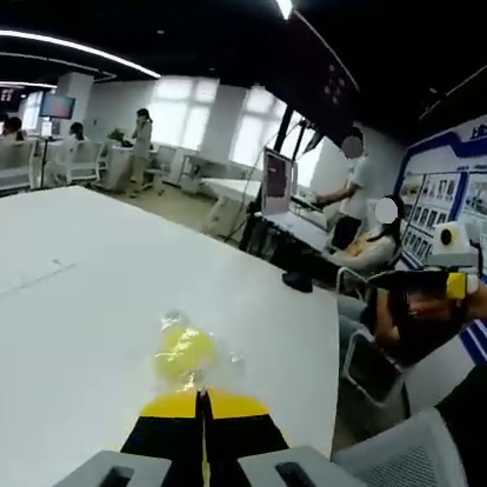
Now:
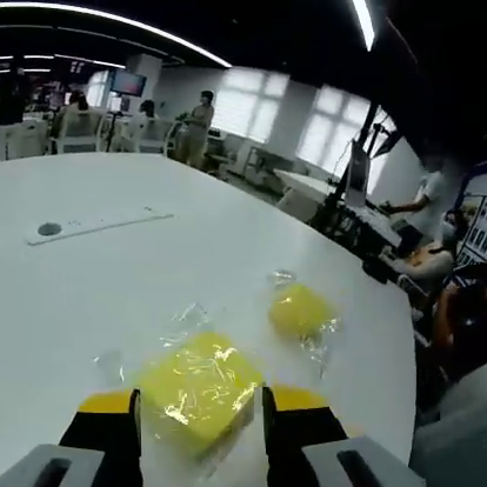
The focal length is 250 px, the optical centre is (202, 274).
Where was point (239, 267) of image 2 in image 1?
[137, 311]
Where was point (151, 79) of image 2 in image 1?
[81, 98]
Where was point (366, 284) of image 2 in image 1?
[289, 296]
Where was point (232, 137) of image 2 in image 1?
[164, 148]
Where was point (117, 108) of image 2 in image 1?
[48, 133]
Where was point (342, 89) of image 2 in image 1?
[269, 90]
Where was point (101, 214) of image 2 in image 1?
[14, 274]
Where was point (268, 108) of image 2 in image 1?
[199, 115]
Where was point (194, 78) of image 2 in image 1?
[126, 91]
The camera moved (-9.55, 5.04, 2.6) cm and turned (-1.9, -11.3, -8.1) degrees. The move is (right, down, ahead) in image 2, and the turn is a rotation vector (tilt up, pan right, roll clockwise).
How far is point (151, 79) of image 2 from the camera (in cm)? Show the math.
Match in image 1: (81, 98)
Lens distortion: too large to triangulate
Estimated depth ≈ 497.0 cm
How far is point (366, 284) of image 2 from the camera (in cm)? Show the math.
Match in image 1: (289, 296)
Lens distortion: too large to triangulate
Estimated depth ≈ 52.8 cm
